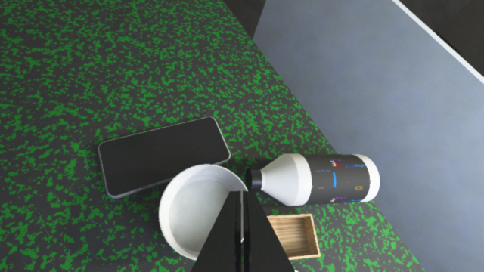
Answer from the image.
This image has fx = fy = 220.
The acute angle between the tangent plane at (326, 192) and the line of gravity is 44 deg.
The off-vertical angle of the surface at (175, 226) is 90 deg.
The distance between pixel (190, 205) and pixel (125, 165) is 0.096 metres.
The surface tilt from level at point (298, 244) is 0 deg.
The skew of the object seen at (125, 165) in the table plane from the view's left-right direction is 24 deg.
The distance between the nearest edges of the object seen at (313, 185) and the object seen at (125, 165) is 0.036 metres.
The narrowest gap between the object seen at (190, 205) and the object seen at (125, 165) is 0.010 metres.
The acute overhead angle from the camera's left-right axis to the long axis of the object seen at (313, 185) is 5 deg.
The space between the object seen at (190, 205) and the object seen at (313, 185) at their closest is 0.006 metres.
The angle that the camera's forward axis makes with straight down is 31 deg.
